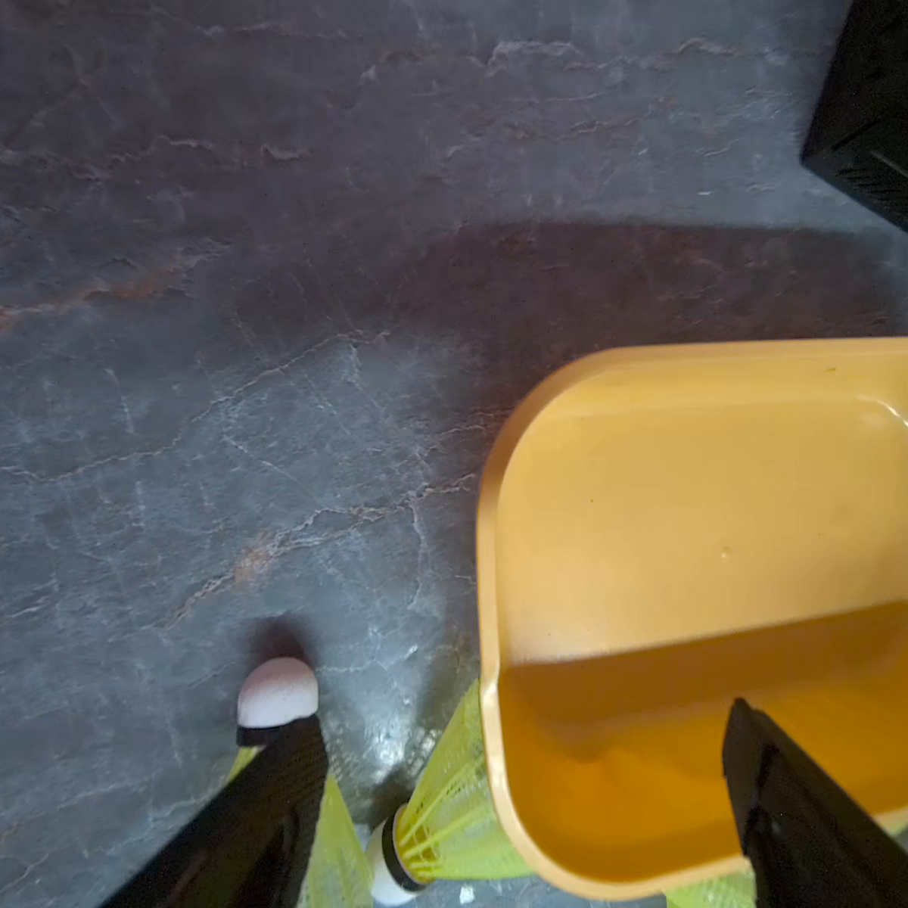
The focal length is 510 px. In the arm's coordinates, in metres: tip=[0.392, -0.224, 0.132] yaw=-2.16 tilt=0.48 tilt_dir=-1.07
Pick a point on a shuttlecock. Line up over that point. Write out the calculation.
Shuttlecock: at (439, 840)
Where the gripper would land: (482, 630)
Offset right in the image ~ -0.011 m
Offset up in the image ~ -0.079 m
Image right, in the arm's axes = (cos(yaw), sin(yaw)) = (cos(-2.16), sin(-2.16)) = (-0.556, -0.831)
Image up, in the arm's axes = (-sin(yaw), cos(yaw)) = (0.831, -0.556)
Move = offset right * image right + offset up * image up = -0.011 * (-0.556, -0.831) + (-0.079) * (0.831, -0.556) = (-0.060, 0.053) m
Target = tip + move = (0.392, -0.224) + (-0.060, 0.053) = (0.332, -0.171) m
Length of the move = sqrt((-0.060)**2 + 0.053**2) = 0.080 m
Already lined up (within 0.02 m)? 0.080 >= 0.02, so no
